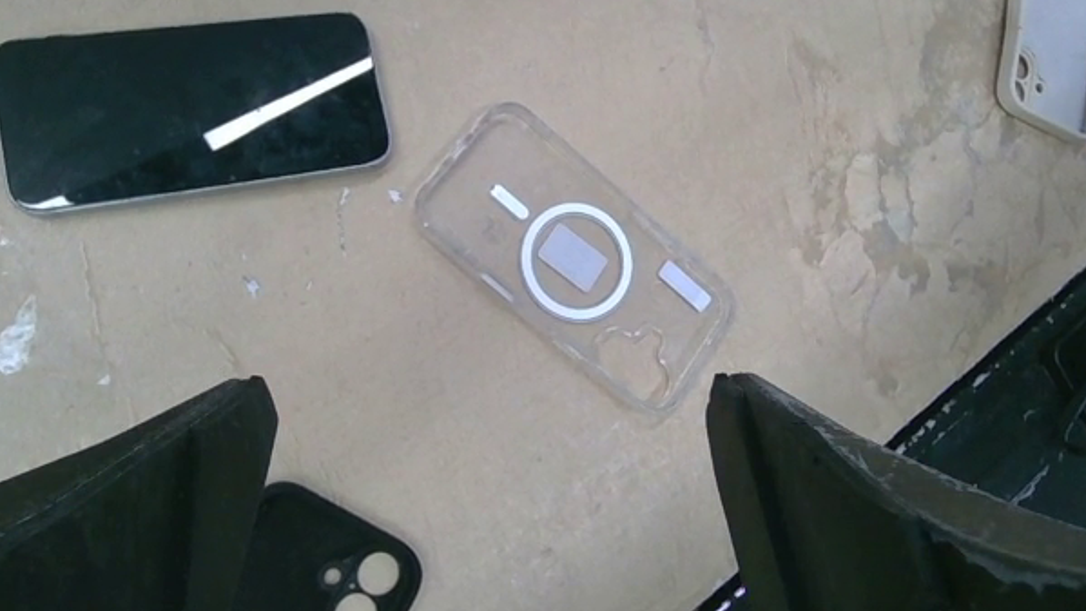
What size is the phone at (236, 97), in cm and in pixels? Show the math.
Actual span ≈ 14.4 cm
Edges: (0, 131), (376, 78)
Apparent span = √((376 - 0)² + (131 - 78)²) = 380 px
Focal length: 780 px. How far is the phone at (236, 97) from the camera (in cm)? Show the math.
Depth = focal length × actual span / apparent span = 780 × 14.4 / 380 = 29.6 cm
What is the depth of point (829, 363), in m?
0.40
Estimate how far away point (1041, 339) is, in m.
0.44
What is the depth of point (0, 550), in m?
0.07
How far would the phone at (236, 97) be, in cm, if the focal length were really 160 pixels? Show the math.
Depth = focal length × actual span / apparent span = 160 × 14.4 / 380 = 6.1 cm
